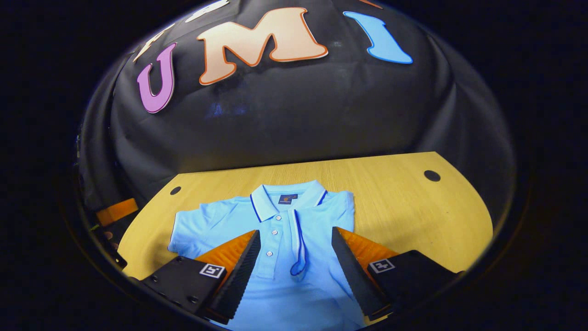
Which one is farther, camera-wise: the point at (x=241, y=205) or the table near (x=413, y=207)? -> the point at (x=241, y=205)
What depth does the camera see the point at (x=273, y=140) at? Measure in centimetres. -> 40.6cm
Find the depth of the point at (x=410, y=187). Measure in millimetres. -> 265mm
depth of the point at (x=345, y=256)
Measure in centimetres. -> 9.6cm
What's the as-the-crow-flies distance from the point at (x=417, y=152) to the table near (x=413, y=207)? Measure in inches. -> 13.5in
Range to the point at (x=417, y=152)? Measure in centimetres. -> 41.7cm
